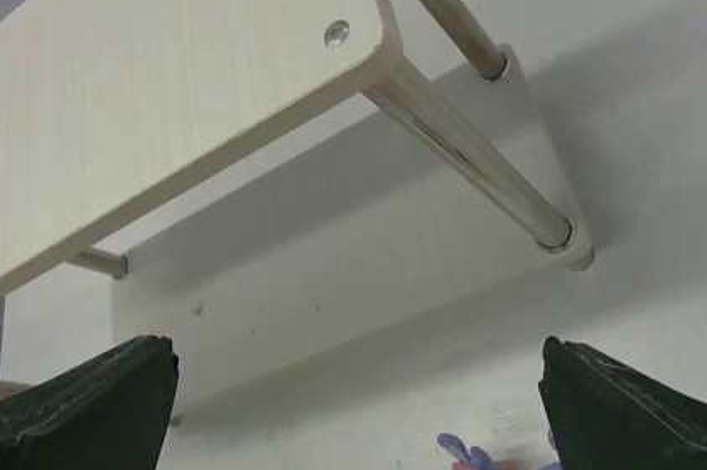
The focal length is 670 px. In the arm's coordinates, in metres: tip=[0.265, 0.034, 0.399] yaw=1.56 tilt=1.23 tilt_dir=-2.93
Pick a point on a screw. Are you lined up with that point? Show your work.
Screw: pixel (338, 31)
Going straight down, the gripper lands at: (651, 381)
Offset right in the image: about -0.048 m
Offset up in the image: about 0.120 m
Image right, in the arm's axes = (cos(yaw), sin(yaw)) = (cos(1.56), sin(1.56)) = (0.011, 1.000)
Image up, in the arm's axes = (-sin(yaw), cos(yaw)) = (-1.000, 0.011)
Move = offset right * image right + offset up * image up = -0.048 * (0.011, 1.000) + 0.120 * (-1.000, 0.011) = (-0.121, -0.047) m
Target = tip + move = (0.265, 0.034) + (-0.121, -0.047) = (0.144, -0.013) m
Distance to move = sqrt((-0.121)^2 + (-0.047)^2) = 0.130 m
Lined up (within 0.02 m)? 0.130 >= 0.02, so no
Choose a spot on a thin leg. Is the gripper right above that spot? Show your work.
Thin leg: pixel (405, 95)
Going straight down, the gripper lands at: (651, 381)
Offset right in the image: about -0.038 m
Offset up in the image: about 0.106 m
Image right, in the arm's axes = (cos(yaw), sin(yaw)) = (cos(1.56), sin(1.56)) = (0.011, 1.000)
Image up, in the arm's axes = (-sin(yaw), cos(yaw)) = (-1.000, 0.011)
Move = offset right * image right + offset up * image up = -0.038 * (0.011, 1.000) + 0.106 * (-1.000, 0.011) = (-0.106, -0.037) m
Target = tip + move = (0.265, 0.034) + (-0.106, -0.037) = (0.159, -0.003) m
Distance to move = sqrt((-0.106)^2 + (-0.037)^2) = 0.112 m
Lined up (within 0.02 m)? 0.112 >= 0.02, so no
